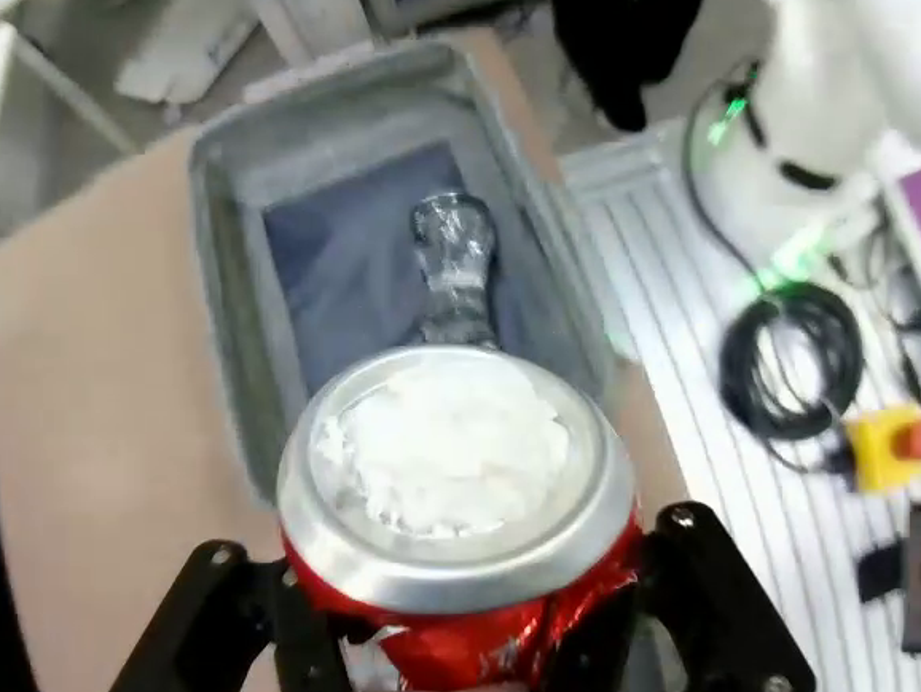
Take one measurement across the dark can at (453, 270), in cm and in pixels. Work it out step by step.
Physical size ≈ 4.6 cm
Endpoints: (421, 271), (489, 269)
Apparent size = √((489 - 421)² + (271 - 269)²) = 68 px
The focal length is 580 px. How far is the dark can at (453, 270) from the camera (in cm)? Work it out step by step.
Distance from the camera = focal length · physical size / apparent size = 580 · 4.6 / 68 = 39.2 cm
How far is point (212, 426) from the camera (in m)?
0.426
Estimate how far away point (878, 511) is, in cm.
43.5
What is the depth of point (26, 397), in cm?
46.9
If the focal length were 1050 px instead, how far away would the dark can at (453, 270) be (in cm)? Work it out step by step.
Distance from the camera = focal length · physical size / apparent size = 1050 · 4.6 / 68 = 71.0 cm
